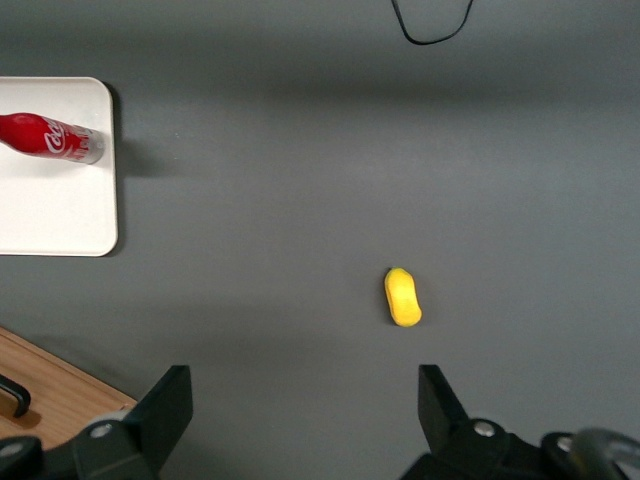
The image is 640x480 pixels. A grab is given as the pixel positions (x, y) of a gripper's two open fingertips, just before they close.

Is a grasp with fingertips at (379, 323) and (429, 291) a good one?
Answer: Yes

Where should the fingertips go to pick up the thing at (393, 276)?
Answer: [[380, 300], [419, 291]]

